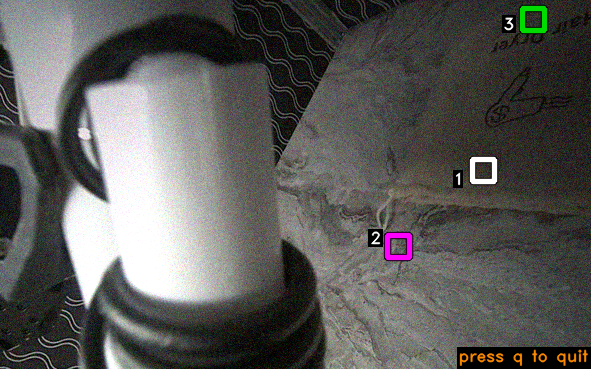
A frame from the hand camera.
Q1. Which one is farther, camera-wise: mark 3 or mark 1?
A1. Mark 3.

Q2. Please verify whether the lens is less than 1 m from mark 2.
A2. Yes.

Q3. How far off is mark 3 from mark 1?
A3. 0.184 m.

